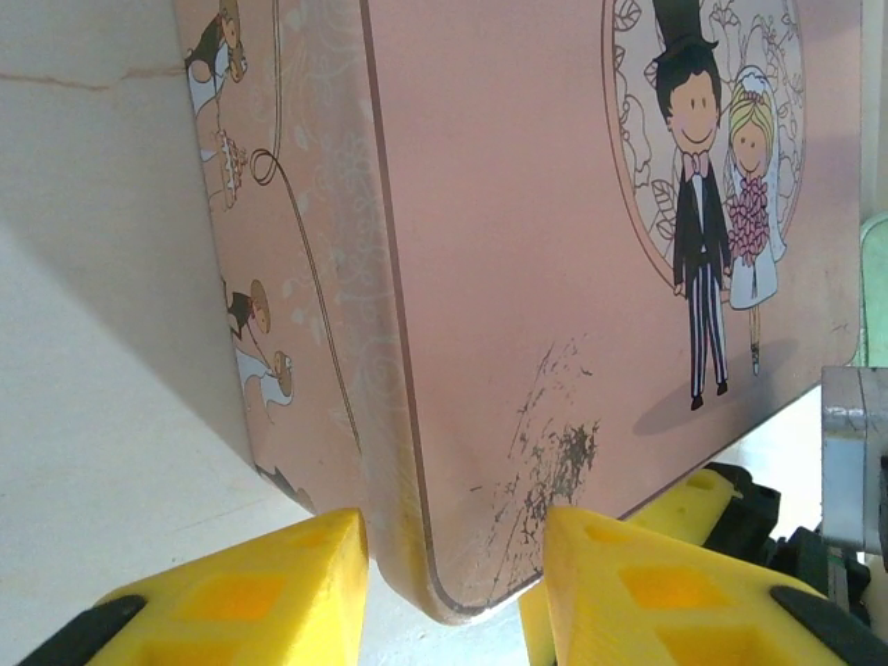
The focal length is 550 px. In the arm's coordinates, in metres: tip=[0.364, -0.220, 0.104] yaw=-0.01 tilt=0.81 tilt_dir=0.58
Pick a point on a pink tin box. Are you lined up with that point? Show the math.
Pink tin box: at (527, 208)
Spot straight below the gripper: (453, 535)
Error right in the image ≈ 0.016 m
Error up in the image ≈ 0.057 m
Image right, in the arm's axes = (cos(yaw), sin(yaw)) = (cos(-0.01), sin(-0.01)) = (1.000, -0.010)
Image up, in the arm's axes = (-sin(yaw), cos(yaw)) = (0.010, 1.000)
Move = error right × image right + error up × image up = 0.016 × (1.000, -0.010) + 0.057 × (0.010, 1.000) = (0.017, 0.057) m
Target = tip + move = (0.364, -0.220) + (0.017, 0.057) = (0.381, -0.163) m
Distance to move = √(0.017² + 0.057²) = 0.059 m
Lined up (within 0.02 m)? 0.059 ≥ 0.02, so no
